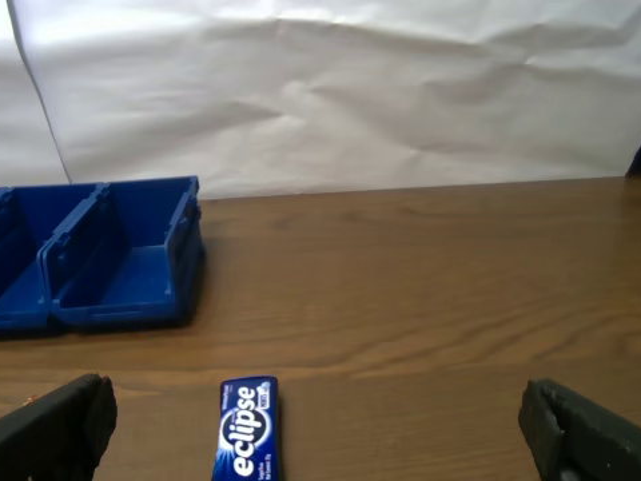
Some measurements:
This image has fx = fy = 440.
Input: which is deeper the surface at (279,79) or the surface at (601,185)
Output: The surface at (601,185).
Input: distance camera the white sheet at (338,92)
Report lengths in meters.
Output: Roughly 0.555 meters.
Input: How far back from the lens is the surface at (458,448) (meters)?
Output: Roughly 0.269 meters.
